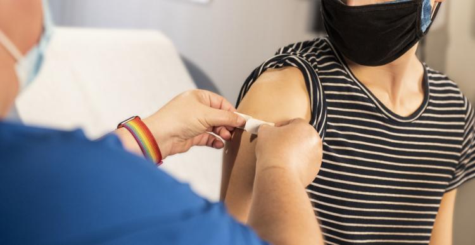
**Estimate the distance that separates the rainbow bracelet at 143,138 and the surface at 416,155.**
16.2 in

**I'd like to know which is nearer the camera: the surface at 416,155 or the rainbow bracelet.**
the rainbow bracelet

**So how far away from us is the surface at 391,34 in this picture?**
41.7 in

**Which is more close to camera, the surface at 303,159 or the surface at 150,176?**
the surface at 150,176

**Give the 3D distance separating the surface at 303,159 and the surface at 150,176.**
10.2 in

